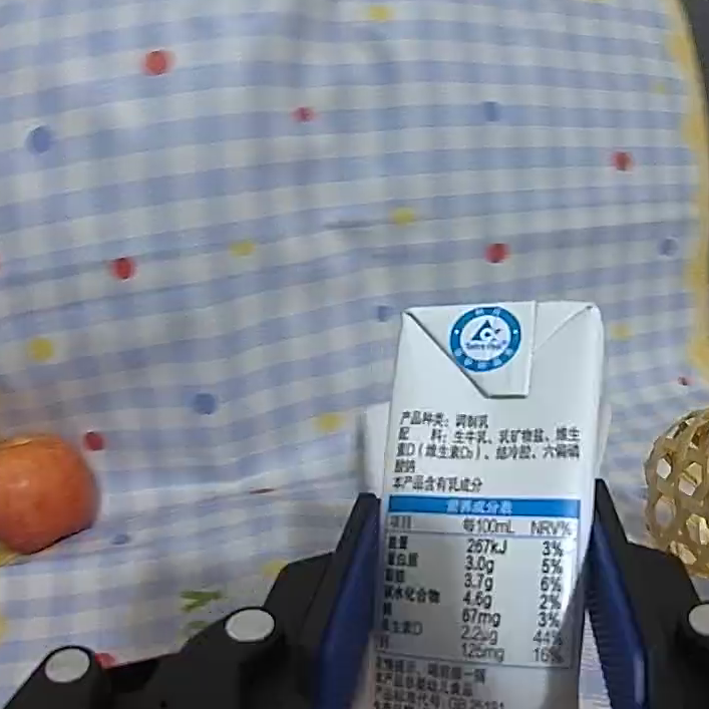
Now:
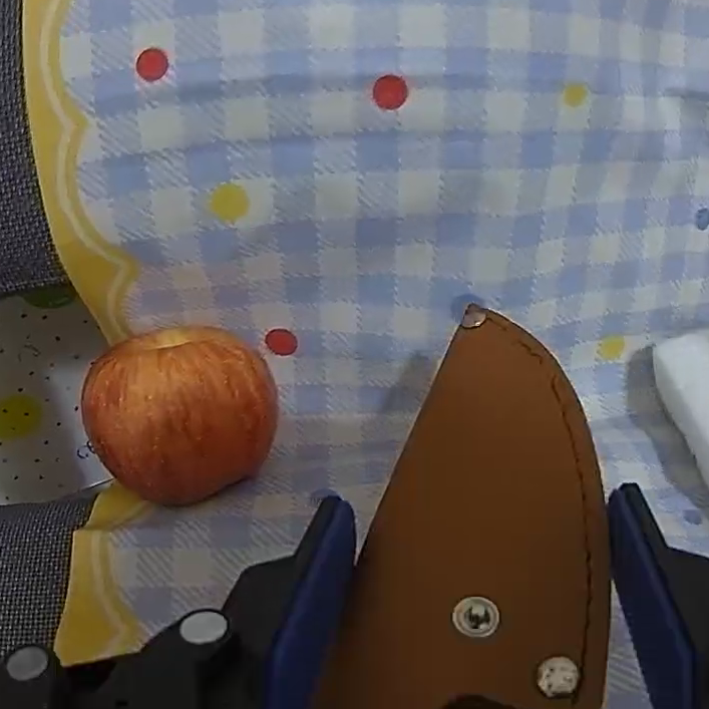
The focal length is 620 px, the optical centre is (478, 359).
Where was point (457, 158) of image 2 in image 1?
[172, 305]
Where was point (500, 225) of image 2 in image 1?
[211, 344]
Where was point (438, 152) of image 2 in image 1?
[160, 302]
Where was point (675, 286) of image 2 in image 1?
[371, 368]
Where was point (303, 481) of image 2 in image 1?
[109, 531]
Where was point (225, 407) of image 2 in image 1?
[52, 481]
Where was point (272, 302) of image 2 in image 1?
[81, 413]
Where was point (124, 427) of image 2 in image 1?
out of view
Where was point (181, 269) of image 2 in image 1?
[20, 394]
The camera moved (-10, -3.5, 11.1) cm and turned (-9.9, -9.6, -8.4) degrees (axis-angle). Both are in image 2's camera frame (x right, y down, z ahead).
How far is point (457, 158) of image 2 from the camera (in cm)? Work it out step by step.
Same point in image 1: (172, 305)
Lens distortion: too large to triangulate
Depth ≈ 22.1 cm
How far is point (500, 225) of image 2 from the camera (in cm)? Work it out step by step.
Same point in image 1: (211, 344)
Lens distortion: too large to triangulate
Depth ≈ 24.4 cm
